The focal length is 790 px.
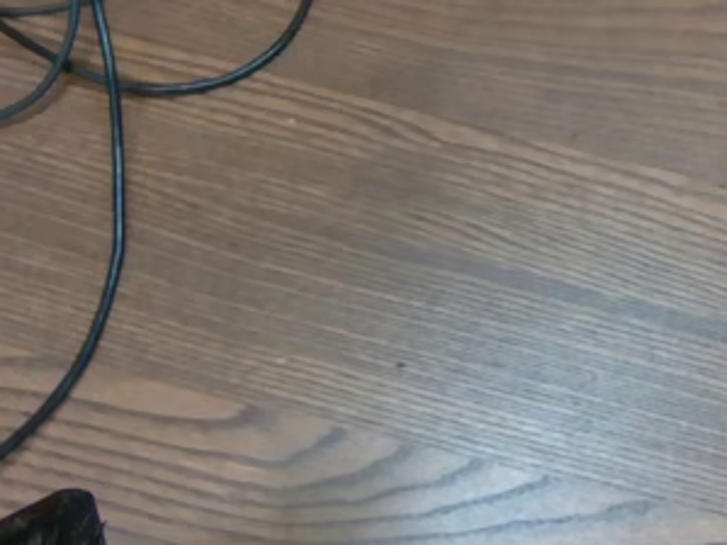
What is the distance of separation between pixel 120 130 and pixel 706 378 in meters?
0.300

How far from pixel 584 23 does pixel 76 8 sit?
25.6cm

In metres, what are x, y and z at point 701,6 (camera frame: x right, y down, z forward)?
(0.191, -0.152, 0.422)

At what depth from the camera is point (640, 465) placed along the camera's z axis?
0.342m

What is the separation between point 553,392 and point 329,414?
0.330 ft

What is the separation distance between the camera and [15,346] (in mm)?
369

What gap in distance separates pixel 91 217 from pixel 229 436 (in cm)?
12.1

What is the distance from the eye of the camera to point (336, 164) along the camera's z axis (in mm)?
394

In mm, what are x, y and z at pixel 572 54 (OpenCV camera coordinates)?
(113, -118, 412)

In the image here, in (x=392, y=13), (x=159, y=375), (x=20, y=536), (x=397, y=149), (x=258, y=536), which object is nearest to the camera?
(x=20, y=536)

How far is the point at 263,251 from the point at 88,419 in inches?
4.01

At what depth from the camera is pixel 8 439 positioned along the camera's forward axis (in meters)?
0.355

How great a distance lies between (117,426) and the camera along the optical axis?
1.170 feet

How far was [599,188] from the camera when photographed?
386 mm

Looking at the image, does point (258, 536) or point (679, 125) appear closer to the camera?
point (258, 536)

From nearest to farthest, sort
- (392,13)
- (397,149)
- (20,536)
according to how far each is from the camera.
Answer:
(20,536), (397,149), (392,13)

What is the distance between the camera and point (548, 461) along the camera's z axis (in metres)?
0.345

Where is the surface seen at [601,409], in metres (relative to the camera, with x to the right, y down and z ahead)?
(0.109, 0.063, 0.351)

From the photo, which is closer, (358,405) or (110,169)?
(358,405)

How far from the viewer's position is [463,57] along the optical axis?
1.354 ft

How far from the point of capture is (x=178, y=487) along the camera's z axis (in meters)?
0.347

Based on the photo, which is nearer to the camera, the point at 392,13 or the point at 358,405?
the point at 358,405

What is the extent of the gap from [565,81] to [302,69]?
13.6cm
